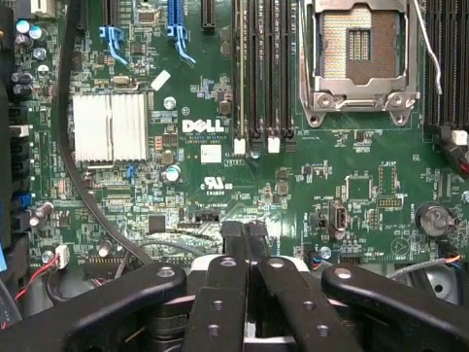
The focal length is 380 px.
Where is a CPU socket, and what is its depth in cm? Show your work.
Pixel: (357, 26)
Endpoints: (299, 45), (417, 45)
Apparent size = 417 - 299 = 118 px
Real size: about 7.6 cm
Depth = focal length * real size / apparent size = 380 * 7.6 / 118 = 24.5 cm
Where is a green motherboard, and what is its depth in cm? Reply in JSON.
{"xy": [366, 164], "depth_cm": 24.9}
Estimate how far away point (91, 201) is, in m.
0.245
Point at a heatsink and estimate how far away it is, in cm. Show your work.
Pixel: (109, 121)
Endpoints: (75, 128), (147, 128)
Apparent size = 147 - 75 = 72 px
Real size: about 4.5 cm
Depth = focal length * real size / apparent size = 380 * 4.5 / 72 = 23.8 cm
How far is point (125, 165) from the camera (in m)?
0.247
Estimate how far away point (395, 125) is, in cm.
24.7
